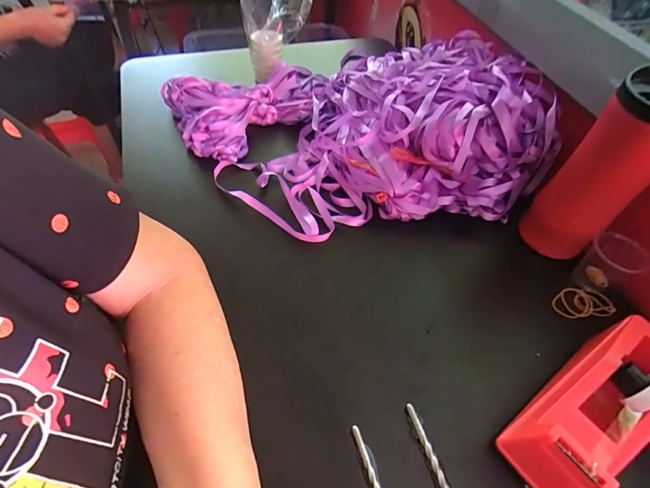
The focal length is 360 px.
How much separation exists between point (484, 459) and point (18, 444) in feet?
1.031

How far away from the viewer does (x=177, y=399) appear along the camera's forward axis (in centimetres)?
24.2

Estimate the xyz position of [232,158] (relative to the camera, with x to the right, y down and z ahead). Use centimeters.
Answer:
(-12.3, -11.4, 48.0)

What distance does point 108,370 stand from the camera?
8.96 inches

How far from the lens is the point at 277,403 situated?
1.011 ft

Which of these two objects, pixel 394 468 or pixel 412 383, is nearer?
pixel 394 468

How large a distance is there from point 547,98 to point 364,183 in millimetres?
267

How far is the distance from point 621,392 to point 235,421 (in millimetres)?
284

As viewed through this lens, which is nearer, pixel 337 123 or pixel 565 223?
pixel 565 223

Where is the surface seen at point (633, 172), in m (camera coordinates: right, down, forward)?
(0.273, -0.064, 0.320)

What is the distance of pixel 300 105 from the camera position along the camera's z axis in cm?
54.3

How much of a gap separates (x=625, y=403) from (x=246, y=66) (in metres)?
0.663

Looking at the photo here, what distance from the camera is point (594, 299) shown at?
38.7cm

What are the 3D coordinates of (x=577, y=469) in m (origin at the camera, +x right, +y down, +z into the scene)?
(0.162, 0.145, 0.232)

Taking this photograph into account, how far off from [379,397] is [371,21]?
108.0 centimetres

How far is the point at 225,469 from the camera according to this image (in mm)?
226

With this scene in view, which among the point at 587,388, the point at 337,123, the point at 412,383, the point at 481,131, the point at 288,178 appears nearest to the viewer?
the point at 587,388

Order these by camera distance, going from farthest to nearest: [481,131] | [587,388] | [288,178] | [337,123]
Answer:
[337,123] → [288,178] → [481,131] → [587,388]

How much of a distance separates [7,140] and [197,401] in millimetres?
187

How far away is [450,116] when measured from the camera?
41.1cm

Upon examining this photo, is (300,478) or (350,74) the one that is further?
(350,74)

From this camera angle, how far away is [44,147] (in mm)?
214

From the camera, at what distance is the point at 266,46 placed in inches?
22.33
